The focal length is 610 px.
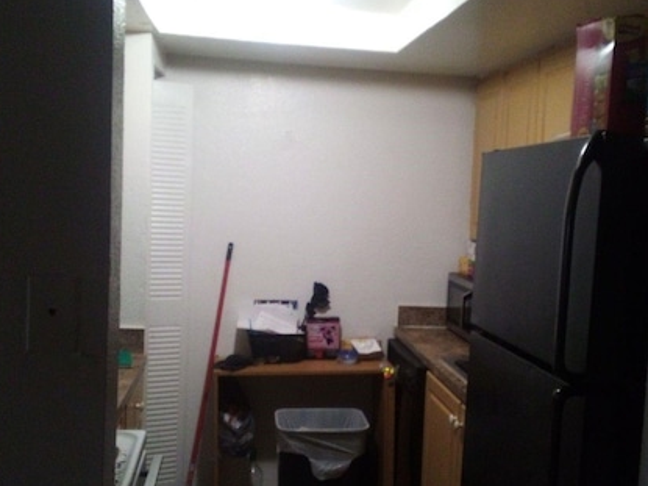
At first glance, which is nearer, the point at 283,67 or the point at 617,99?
the point at 617,99

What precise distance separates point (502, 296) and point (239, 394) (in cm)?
181

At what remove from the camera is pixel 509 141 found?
2.73 metres

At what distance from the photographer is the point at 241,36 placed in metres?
2.66

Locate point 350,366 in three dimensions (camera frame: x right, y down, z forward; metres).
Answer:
(0.13, 0.60, 2.91)

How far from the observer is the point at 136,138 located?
8.96 ft

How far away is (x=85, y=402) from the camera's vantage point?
94 centimetres

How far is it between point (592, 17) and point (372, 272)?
5.18ft

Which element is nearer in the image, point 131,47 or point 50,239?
point 50,239

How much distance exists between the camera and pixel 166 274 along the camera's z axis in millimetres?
2928

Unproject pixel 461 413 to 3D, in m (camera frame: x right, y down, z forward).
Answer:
(0.49, 0.61, 2.13)

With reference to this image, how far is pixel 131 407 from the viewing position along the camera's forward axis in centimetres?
246

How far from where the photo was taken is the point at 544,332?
4.28 feet

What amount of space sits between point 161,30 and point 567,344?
6.97 ft

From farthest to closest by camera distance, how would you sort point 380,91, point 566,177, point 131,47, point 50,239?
point 380,91, point 131,47, point 566,177, point 50,239

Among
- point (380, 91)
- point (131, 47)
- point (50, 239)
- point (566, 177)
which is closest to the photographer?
point (50, 239)

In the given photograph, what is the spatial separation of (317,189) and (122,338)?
3.85 ft

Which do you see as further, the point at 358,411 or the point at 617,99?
the point at 358,411

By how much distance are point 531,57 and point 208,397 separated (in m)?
2.17

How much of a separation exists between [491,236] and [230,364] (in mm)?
1615

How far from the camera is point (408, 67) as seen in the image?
3039 mm

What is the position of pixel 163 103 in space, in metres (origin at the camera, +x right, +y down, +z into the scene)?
(-0.75, -0.65, 2.92)

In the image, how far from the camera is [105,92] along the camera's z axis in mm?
938
